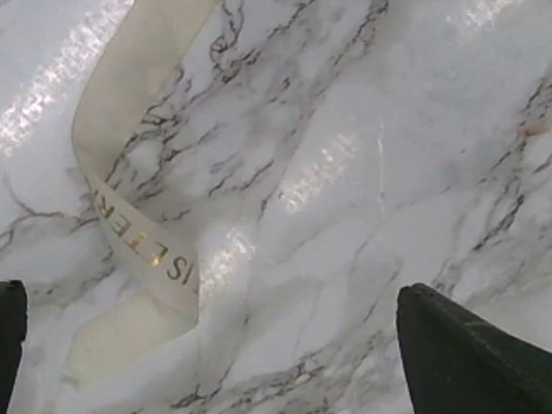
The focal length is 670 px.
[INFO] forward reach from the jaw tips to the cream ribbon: 13.0 cm
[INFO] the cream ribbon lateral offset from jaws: left: 2.4 cm
